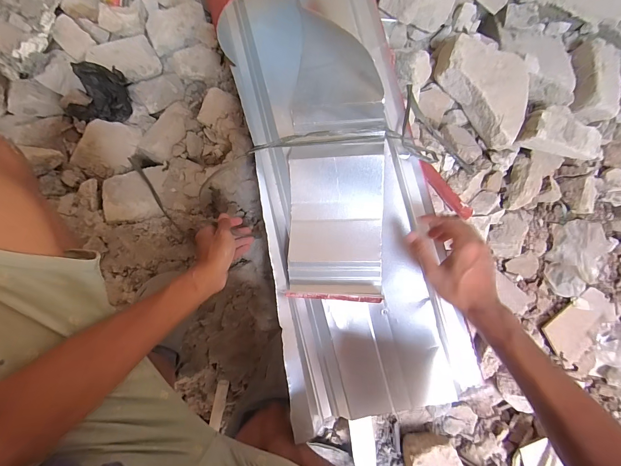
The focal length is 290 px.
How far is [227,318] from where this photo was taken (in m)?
0.623

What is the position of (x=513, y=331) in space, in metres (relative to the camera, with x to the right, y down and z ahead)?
(0.242, 0.118, 0.347)

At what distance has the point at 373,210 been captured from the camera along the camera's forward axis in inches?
19.65

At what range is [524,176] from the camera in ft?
2.369

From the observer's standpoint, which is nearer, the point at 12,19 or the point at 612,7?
the point at 12,19

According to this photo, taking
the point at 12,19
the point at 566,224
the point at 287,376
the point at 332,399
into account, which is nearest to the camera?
the point at 287,376

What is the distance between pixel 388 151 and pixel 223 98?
37.2 cm

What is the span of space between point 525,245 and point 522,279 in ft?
0.283

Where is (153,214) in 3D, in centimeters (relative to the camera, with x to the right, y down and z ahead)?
(-32.2, -3.7, 59.7)

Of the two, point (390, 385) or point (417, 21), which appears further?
point (417, 21)

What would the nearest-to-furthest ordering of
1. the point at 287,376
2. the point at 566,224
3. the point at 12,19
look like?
the point at 287,376, the point at 12,19, the point at 566,224

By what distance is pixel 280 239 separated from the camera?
1.822 feet

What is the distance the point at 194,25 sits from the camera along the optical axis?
0.644 metres

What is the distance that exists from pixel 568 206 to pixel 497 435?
0.626m

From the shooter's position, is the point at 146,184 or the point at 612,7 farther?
the point at 612,7

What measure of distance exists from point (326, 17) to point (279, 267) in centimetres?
44.7

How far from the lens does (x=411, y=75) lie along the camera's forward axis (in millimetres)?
675

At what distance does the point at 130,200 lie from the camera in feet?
1.894

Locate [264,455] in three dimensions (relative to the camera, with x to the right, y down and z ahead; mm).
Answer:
(-65, 316, 413)

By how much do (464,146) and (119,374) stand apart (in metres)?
0.808

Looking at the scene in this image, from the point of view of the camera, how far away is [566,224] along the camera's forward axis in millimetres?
779

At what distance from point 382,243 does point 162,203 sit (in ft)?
1.481

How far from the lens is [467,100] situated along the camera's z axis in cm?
72.3
